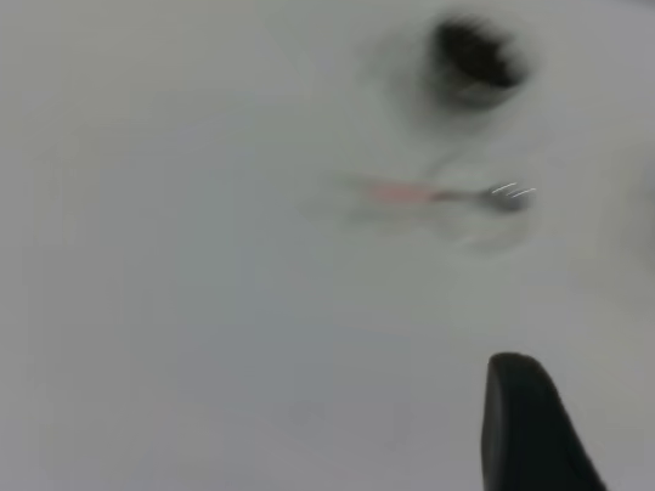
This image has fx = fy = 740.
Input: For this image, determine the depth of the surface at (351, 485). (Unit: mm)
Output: 478 millimetres.
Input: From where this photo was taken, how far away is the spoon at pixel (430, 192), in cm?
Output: 57.5 centimetres.
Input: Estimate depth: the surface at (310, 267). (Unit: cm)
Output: 53.2 centimetres.
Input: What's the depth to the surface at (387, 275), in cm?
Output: 53.9 centimetres.
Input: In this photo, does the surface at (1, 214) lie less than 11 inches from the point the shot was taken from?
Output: No.
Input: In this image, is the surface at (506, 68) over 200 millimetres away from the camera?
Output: Yes.
